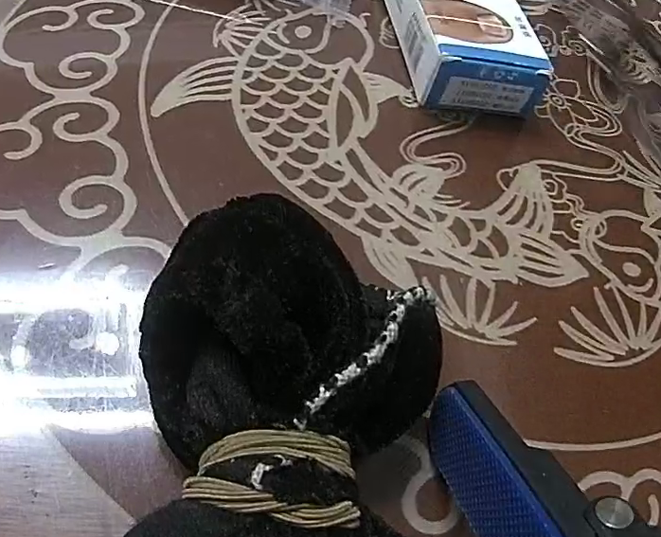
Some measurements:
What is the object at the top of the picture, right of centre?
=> It is a small cardboard box with printing on it.
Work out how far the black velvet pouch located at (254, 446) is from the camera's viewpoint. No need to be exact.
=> around 9 cm
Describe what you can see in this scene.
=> A bundle of dark, fuzzy cloth tied with tan bands sits on a brown surface decorated with pale fish and swirl patterns. A small box stands near the top, and an object with a textured side and a round metal piece is at the lower right. Bright light reflects off the surface on the left.
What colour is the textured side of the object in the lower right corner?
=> Dark blue
